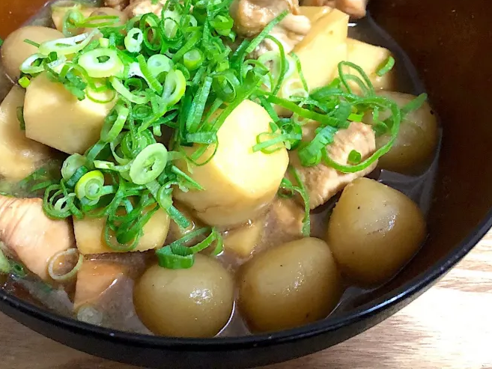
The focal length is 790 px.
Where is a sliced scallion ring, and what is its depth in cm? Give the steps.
Location: (102, 62)
Edges: (79, 60), (123, 65)
Apparent size = sqrt((123 - 79)^2 + (65 - 60)^2) = 44 px
Real size ≈ 1.2 cm
Depth = focal length * real size / apparent size = 790 * 1.2 / 44 = 21.5 cm
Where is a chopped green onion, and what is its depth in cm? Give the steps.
Location: (188, 252)
Edges: (158, 262), (221, 234)
Apparent size = sqrt((221 - 158)^2 + (262 - 234)^2) = 69 px
Real size ≈ 1.8 cm
Depth = focal length * real size / apparent size = 790 * 1.8 / 69 = 20.6 cm
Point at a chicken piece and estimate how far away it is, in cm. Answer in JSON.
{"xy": [22, 229], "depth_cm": 20.9}
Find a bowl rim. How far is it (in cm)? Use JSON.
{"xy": [204, 342], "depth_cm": 16.2}
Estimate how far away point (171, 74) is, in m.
0.210
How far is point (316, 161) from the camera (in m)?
0.215
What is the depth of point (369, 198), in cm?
20.8
